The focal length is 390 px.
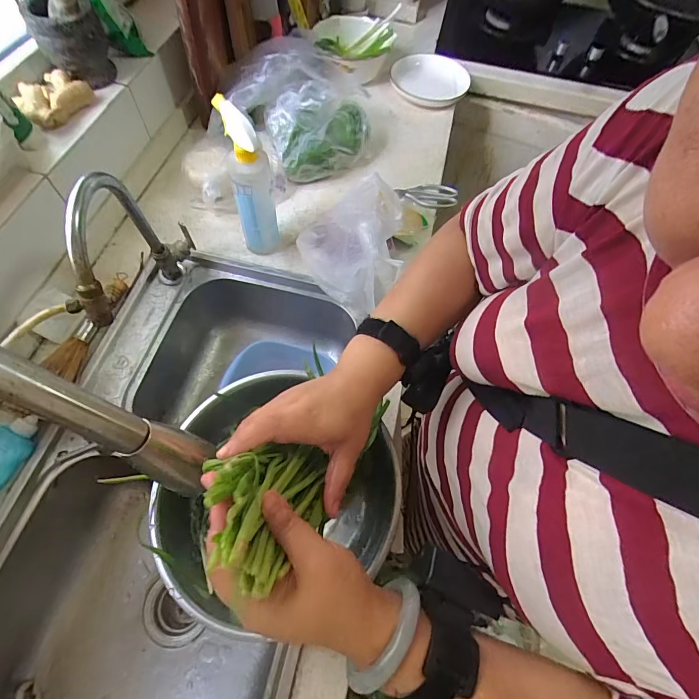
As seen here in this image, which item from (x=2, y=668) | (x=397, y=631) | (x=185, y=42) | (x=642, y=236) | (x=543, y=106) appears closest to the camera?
(x=642, y=236)

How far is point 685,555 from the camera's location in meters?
0.208

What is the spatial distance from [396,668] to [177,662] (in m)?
0.556

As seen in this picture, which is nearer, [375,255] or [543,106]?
[375,255]

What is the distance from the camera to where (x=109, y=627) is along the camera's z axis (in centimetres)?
62.7

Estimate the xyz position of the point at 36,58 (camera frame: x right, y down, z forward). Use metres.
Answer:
(-0.543, -0.503, 0.676)

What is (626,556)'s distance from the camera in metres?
0.231

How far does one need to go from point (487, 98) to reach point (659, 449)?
1170 millimetres

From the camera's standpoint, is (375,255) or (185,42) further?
(185,42)

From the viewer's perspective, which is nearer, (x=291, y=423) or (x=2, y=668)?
(x=291, y=423)

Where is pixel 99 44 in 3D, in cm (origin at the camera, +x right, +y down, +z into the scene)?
(-46.5, -56.6, 72.5)

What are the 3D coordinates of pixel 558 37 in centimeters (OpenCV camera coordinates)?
(60.5, -90.5, 113.0)

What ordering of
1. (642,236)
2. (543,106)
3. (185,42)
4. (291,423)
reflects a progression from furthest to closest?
(543,106)
(185,42)
(291,423)
(642,236)

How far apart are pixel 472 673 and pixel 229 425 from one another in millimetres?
391

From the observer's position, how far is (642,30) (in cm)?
118.4

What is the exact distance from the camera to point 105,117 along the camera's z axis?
2.355ft

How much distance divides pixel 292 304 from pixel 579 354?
56.6 cm

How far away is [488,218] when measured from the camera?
1.197 ft

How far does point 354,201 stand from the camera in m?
0.658

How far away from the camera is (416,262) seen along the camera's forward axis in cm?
40.4

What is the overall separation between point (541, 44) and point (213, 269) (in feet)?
3.807

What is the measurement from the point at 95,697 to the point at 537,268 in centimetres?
84.2

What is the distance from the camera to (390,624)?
25.7 centimetres
